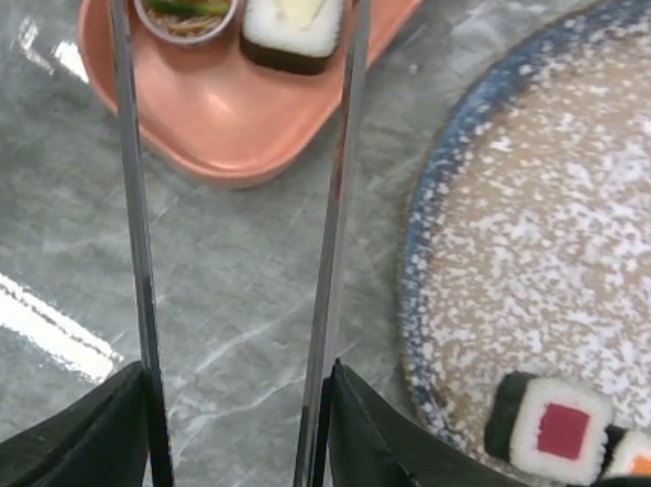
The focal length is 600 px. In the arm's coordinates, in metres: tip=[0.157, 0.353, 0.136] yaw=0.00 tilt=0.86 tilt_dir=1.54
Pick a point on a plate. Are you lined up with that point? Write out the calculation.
Plate: pixel (232, 120)
Spot straight below the gripper: (241, 339)
Offset right in the image ≈ -0.003 m
Offset up in the image ≈ 0.098 m
Image right, in the arm's axes = (cos(yaw), sin(yaw)) = (cos(0.00), sin(0.00)) = (1.000, 0.000)
Image up, in the arm's axes = (-sin(yaw), cos(yaw)) = (0.000, 1.000)
Move = offset right × image right + offset up × image up = -0.003 × (1.000, 0.000) + 0.098 × (0.000, 1.000) = (-0.003, 0.098) m
Target = tip + move = (0.157, 0.353) + (-0.003, 0.098) = (0.154, 0.451) m
Distance to move = √((-0.003)² + 0.098²) = 0.098 m
Lined up (within 0.02 m)? 0.098 ≥ 0.02, so no
